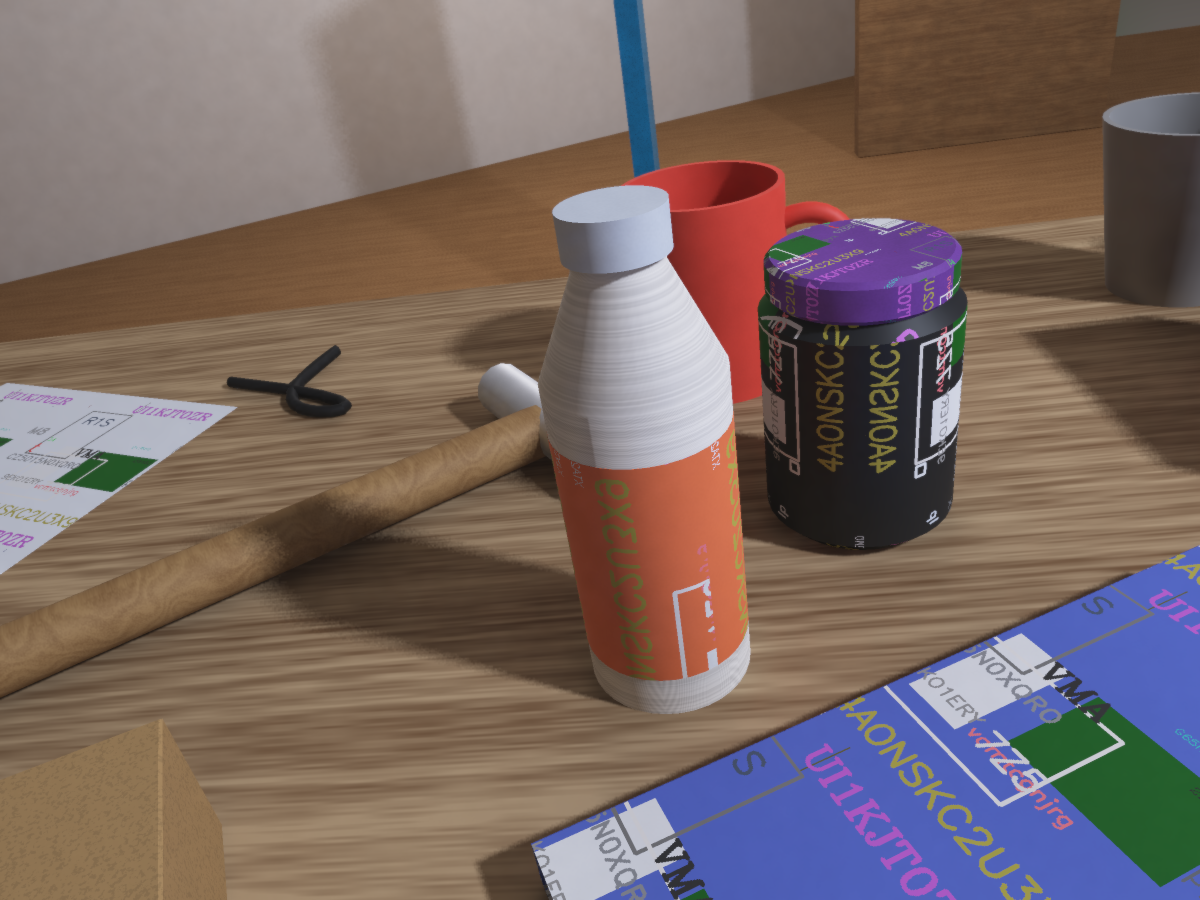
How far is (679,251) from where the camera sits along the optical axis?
1.361 ft

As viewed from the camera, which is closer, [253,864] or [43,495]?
[253,864]

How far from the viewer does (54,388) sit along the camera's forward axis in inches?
23.48

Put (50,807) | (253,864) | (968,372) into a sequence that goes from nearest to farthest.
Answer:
1. (50,807)
2. (253,864)
3. (968,372)

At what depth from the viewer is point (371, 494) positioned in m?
0.386

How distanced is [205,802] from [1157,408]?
40.3 centimetres

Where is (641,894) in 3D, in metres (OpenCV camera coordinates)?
(0.010, 0.108, 0.220)

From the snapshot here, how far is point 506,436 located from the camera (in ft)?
1.352

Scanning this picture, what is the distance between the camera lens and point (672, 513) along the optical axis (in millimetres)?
249

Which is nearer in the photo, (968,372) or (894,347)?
(894,347)

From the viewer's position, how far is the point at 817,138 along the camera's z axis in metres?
3.486

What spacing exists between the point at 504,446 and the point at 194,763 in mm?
178

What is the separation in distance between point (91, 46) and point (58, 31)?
0.335ft

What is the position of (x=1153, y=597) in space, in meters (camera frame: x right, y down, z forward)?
(0.171, 0.045, 0.279)

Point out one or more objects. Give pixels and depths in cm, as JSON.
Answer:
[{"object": "bottle", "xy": [645, 459], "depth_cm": 24.0}]

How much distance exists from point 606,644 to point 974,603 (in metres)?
0.130

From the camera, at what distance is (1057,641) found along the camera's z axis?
27.0 cm

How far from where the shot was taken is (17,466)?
506 millimetres
